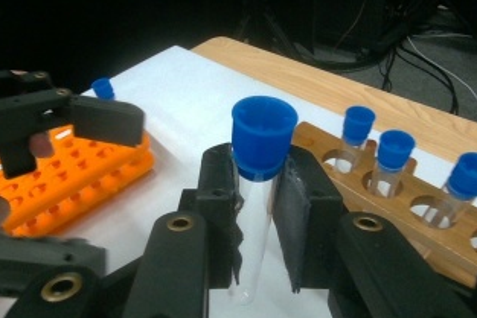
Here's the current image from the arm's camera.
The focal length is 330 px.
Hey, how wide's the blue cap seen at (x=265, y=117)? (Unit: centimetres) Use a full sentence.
The blue cap seen at (x=265, y=117) measures 1.2 centimetres across.

